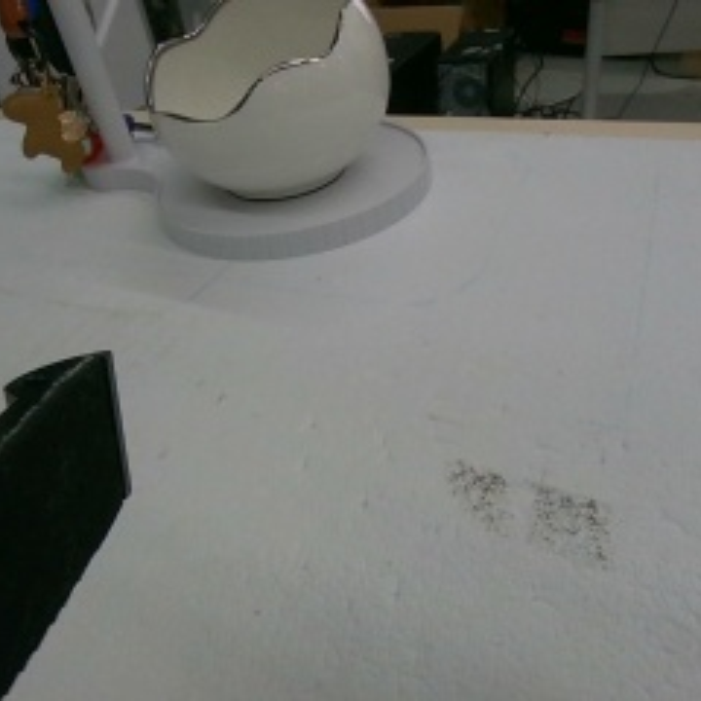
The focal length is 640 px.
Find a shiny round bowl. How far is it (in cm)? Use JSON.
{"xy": [267, 89], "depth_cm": 29.3}
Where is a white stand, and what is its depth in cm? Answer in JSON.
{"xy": [229, 226], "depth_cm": 34.1}
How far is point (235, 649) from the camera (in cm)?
17.2
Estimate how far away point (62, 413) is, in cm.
7.6
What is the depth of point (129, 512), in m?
0.213
